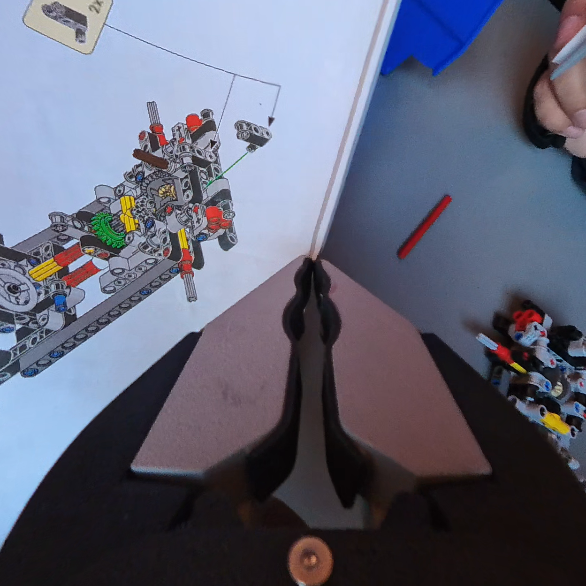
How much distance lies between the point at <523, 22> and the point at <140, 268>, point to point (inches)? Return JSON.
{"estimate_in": 15.2}
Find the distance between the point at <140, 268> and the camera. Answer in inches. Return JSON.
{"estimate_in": 6.2}
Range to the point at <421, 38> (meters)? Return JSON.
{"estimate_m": 0.206}
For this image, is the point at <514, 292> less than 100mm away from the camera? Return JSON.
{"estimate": false}
